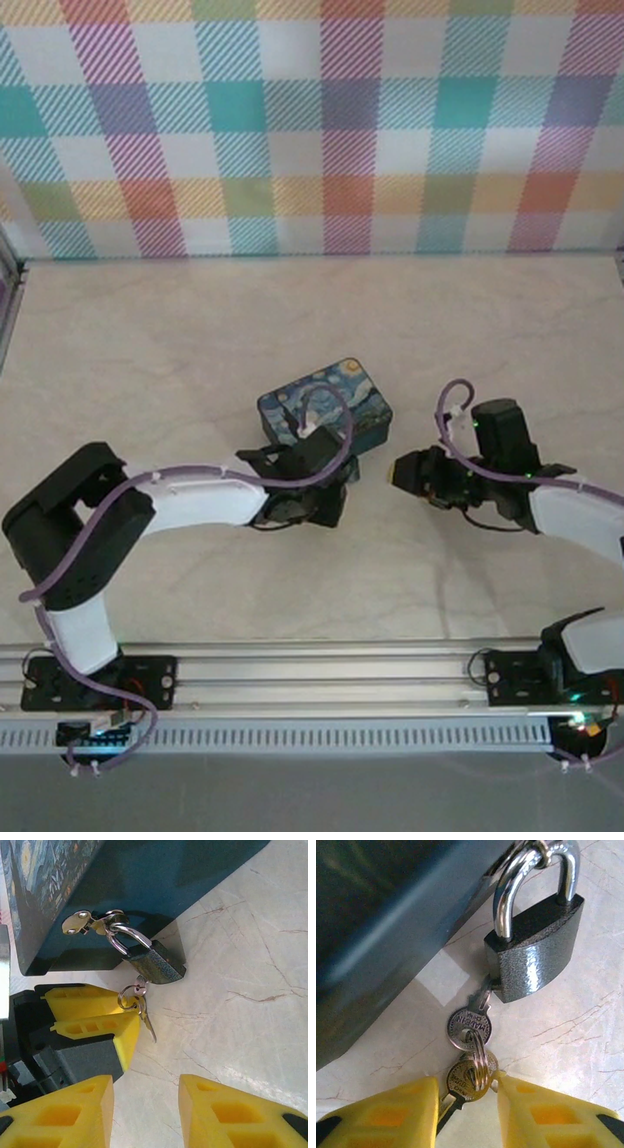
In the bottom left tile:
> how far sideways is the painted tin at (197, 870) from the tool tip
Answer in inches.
1.0 in right
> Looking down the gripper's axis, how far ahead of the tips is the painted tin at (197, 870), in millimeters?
~67 mm
